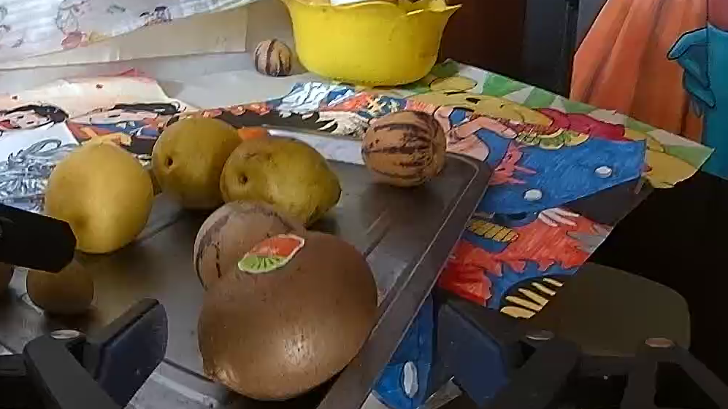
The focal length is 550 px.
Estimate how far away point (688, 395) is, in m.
0.067
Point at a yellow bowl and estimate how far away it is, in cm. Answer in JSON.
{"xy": [371, 41], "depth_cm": 57.4}
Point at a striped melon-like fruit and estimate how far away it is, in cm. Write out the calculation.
Location: (404, 150)
Opposite edges: (362, 148), (445, 148)
Size in the image = 445 - 362 = 83 px
Physical size ≈ 5.2 cm
Distance from the camera = focal length × physical size / size in the image = 550 × 5.2 / 83 = 34.5 cm
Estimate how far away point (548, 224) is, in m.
0.290
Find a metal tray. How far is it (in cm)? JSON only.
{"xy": [407, 232], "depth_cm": 28.8}
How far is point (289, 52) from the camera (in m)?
0.677
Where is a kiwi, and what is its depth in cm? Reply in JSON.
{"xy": [286, 321], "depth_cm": 15.3}
